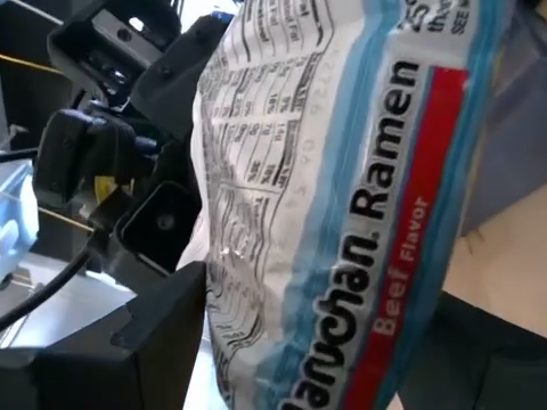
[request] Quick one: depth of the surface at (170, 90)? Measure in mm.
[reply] 154 mm.
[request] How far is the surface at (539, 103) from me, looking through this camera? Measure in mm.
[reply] 267 mm.
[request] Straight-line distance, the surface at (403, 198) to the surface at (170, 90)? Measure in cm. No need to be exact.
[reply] 12 cm.
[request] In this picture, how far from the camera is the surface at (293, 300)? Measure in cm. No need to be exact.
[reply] 7 cm.
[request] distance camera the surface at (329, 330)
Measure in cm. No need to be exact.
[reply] 7 cm.
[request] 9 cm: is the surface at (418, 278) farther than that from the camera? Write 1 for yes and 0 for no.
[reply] 0
